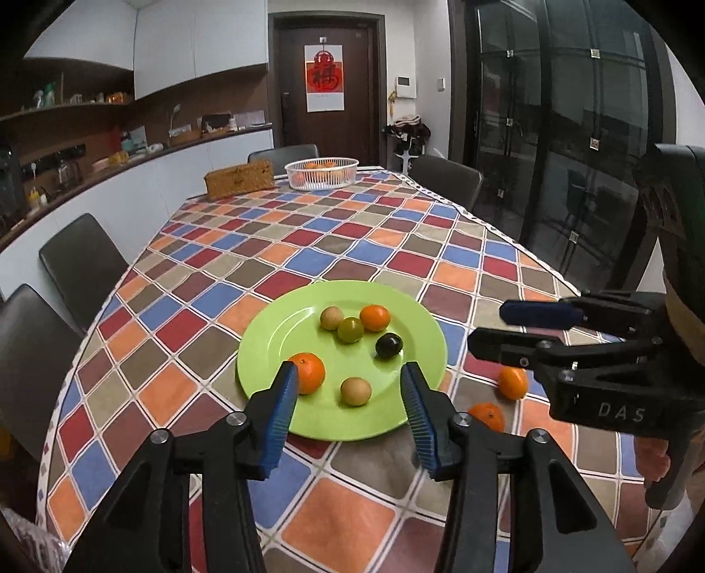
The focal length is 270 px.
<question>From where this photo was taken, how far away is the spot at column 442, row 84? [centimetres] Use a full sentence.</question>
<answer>The estimated depth of the spot at column 442, row 84 from the camera is 149.2 centimetres.</answer>
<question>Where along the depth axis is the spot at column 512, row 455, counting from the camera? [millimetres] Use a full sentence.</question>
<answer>Relative to the camera, the spot at column 512, row 455 sits at a depth of 63 millimetres.</answer>
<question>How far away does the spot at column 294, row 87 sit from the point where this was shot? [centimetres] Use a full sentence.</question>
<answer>The distance from the camera to the spot at column 294, row 87 is 175.8 centimetres.</answer>
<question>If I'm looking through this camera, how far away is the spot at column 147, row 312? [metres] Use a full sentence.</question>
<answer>Seen from the camera, the spot at column 147, row 312 lies at a depth of 0.358 metres.</answer>
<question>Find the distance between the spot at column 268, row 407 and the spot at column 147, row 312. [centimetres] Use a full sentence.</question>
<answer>Measured point to point, the spot at column 268, row 407 and the spot at column 147, row 312 are 40.5 centimetres apart.</answer>
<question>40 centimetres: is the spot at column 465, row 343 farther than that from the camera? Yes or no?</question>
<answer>no</answer>
